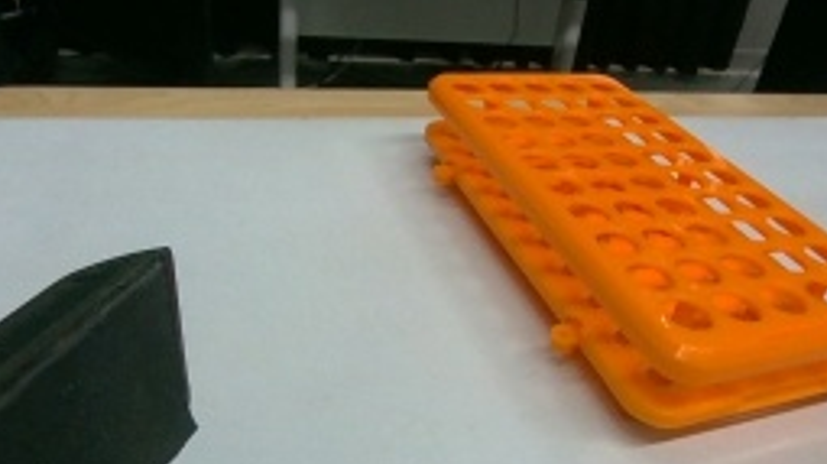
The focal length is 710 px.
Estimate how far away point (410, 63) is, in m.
2.281
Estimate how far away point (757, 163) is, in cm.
49.0
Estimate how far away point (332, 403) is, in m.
0.250
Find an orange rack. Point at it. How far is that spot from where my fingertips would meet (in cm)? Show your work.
Where the fingertips would meet: at (520, 297), depth ≈ 11.4 cm
Orange rack: at (715, 303), depth ≈ 25.2 cm
Forward = object depth - fingertip depth = 25.2 - 11.4 = 13.8 cm
Right of the fingertips ≈ 8.2 cm
Down from the fingertips ≈ 1.1 cm
Straight-line distance = sqrt(forward^2 + right^2 + down^2) = sqrt(13.8^2 + 8.2^2 + 1.1^2) = 16.1 cm
